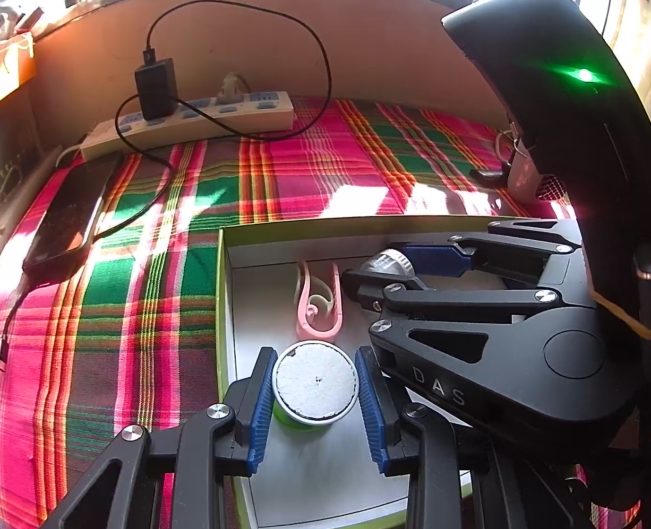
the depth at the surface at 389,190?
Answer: About 24.5cm.
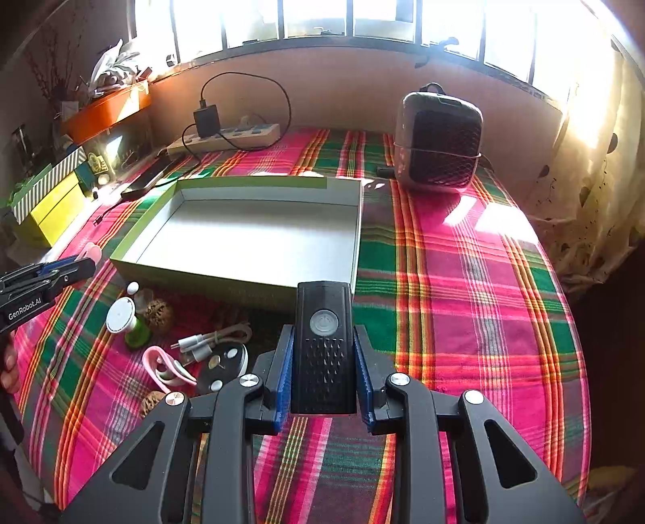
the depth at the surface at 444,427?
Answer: About 6.1cm.
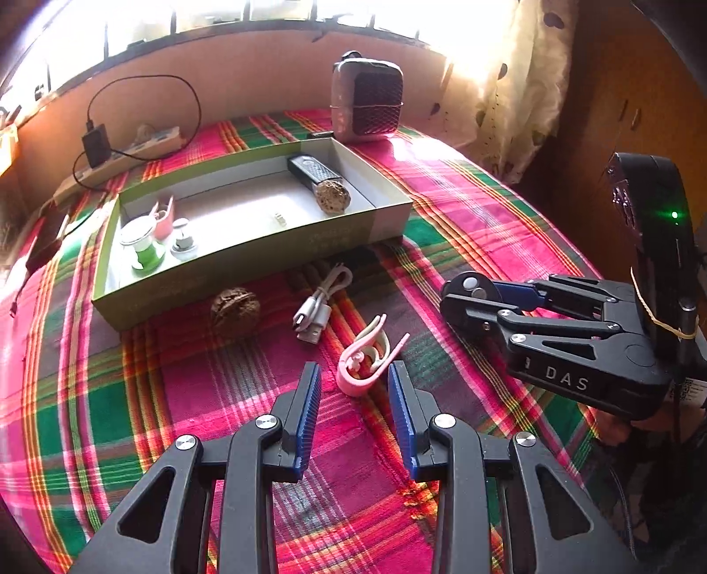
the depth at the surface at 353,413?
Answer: About 13.4cm.
